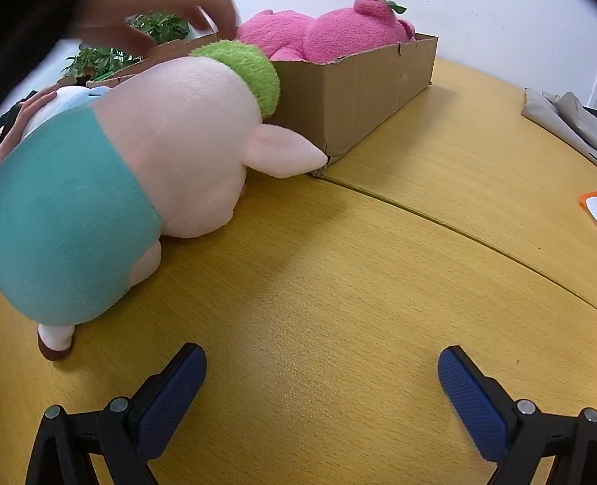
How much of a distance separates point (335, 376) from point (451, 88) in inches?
19.07

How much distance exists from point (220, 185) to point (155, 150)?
38 millimetres

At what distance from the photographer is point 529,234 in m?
0.14

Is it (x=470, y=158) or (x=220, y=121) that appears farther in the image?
(x=470, y=158)

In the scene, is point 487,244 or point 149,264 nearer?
point 149,264

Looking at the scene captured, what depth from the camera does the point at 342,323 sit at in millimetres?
118

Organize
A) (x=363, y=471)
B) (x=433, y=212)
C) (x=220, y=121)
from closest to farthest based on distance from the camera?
(x=363, y=471) → (x=220, y=121) → (x=433, y=212)

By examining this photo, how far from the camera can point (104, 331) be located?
12.1cm

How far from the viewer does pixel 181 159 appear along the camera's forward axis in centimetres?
10.2

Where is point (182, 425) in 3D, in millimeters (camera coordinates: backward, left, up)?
(-90, 51, -75)

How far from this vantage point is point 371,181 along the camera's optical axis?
184 millimetres

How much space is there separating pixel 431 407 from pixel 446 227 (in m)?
0.11

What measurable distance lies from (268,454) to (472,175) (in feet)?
0.76

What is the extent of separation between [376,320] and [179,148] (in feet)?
0.37

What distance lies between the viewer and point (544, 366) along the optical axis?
8.7 cm

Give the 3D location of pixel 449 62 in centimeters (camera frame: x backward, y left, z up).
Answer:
(-57.3, -40.9, 52.7)

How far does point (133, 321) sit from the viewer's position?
12.5 centimetres

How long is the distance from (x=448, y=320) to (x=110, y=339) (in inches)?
6.92

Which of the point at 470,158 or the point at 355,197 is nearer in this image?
the point at 355,197

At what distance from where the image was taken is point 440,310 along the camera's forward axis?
117mm

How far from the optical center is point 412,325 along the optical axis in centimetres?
11.4

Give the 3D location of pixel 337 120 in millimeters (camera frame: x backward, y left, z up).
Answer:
(-168, -24, 81)

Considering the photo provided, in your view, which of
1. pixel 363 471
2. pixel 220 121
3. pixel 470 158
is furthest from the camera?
pixel 470 158
